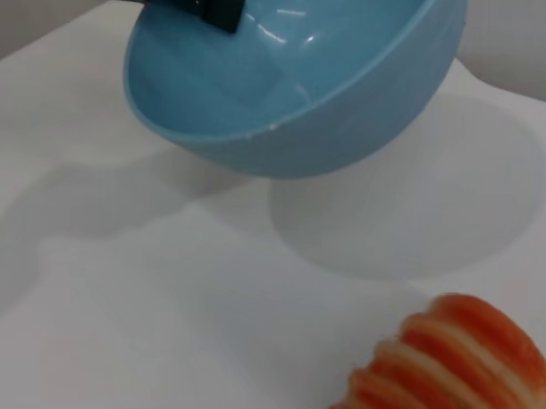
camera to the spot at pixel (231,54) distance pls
25.7 centimeters.
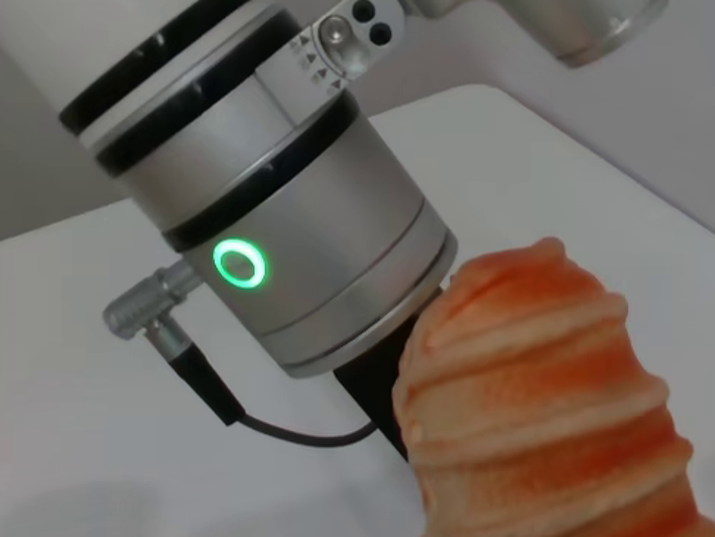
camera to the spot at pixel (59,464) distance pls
46.5 centimeters.
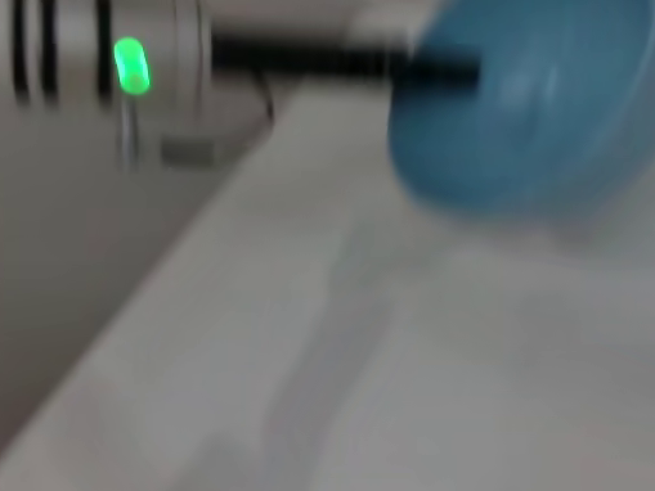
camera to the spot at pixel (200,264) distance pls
67.2 centimeters.
